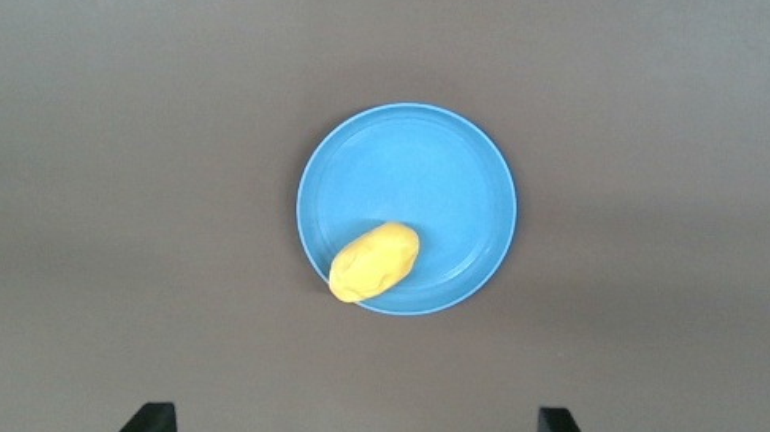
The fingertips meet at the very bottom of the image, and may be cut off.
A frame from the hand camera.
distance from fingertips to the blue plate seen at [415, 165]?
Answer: Roughly 16 inches.
